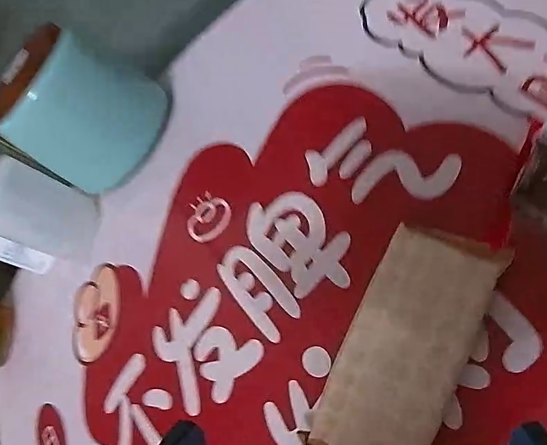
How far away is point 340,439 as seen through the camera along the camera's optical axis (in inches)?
6.73

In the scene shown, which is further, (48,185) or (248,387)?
(48,185)

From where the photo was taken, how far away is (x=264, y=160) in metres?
0.277

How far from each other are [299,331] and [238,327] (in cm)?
3.9

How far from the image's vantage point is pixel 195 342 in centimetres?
25.0

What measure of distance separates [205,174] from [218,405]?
6.19 inches

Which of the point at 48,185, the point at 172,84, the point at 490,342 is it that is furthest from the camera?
the point at 172,84

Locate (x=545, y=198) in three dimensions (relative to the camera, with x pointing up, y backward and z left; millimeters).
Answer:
(16, -158, -116)

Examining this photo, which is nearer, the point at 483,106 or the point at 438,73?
the point at 483,106

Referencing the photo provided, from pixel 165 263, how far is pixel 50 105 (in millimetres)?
148

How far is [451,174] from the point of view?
0.209 metres

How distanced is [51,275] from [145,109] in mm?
180

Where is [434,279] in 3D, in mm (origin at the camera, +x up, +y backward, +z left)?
(-24, -179, -71)

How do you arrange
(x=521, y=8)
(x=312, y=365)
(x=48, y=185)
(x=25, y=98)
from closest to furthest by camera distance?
1. (x=312, y=365)
2. (x=521, y=8)
3. (x=25, y=98)
4. (x=48, y=185)

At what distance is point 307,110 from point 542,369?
0.685ft

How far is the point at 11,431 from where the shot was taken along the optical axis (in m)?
0.343

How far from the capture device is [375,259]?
8.31 inches

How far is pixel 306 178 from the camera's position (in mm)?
254

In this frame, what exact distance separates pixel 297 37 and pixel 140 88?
0.432 feet

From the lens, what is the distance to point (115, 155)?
329mm

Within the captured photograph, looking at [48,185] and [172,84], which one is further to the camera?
[172,84]

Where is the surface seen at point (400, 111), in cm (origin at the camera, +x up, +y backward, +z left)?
(6.8, -24.0, -7.2)

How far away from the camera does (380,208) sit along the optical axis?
221 mm
